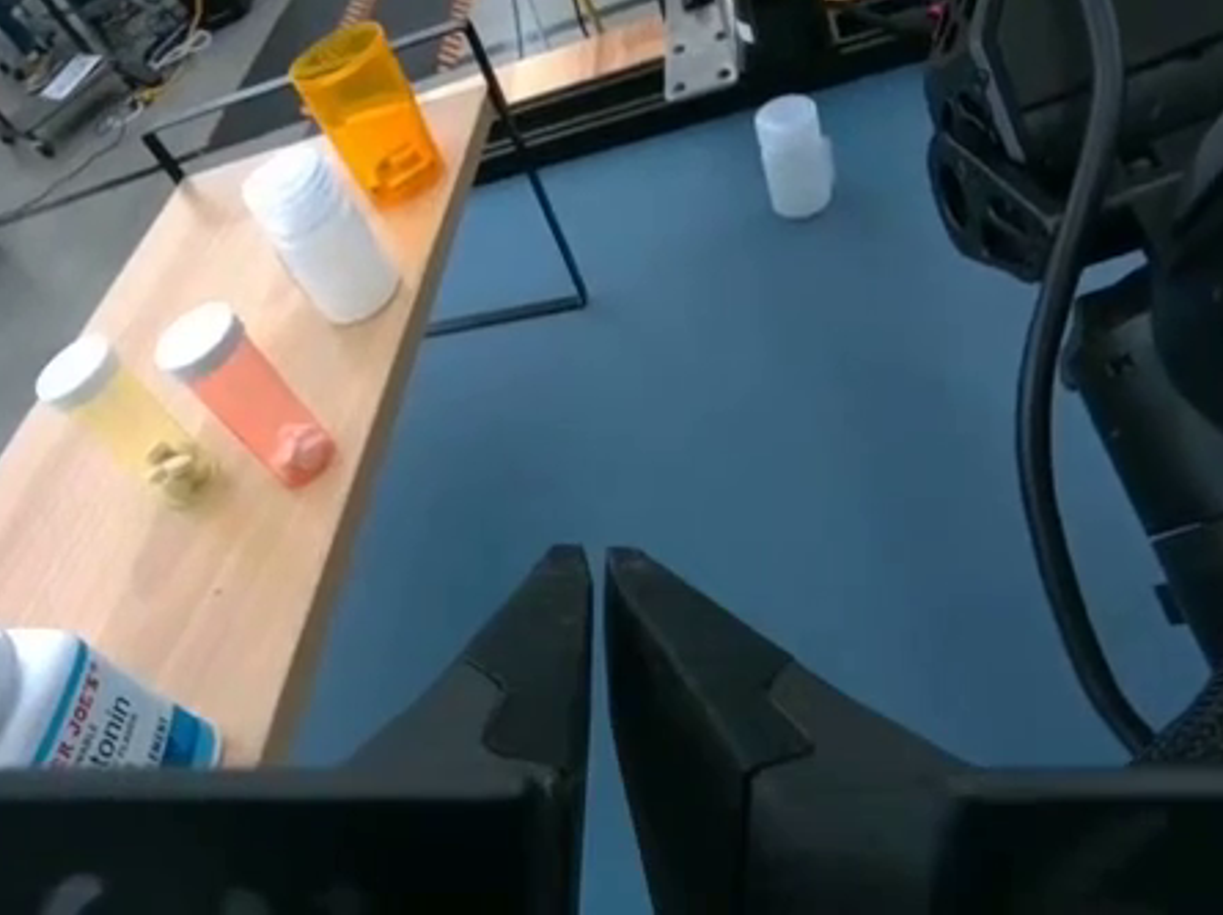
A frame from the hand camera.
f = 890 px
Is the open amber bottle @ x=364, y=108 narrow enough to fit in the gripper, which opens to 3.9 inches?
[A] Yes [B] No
A
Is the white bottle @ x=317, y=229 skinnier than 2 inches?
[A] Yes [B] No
A
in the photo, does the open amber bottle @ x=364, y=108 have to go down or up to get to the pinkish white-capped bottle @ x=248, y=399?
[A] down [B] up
A
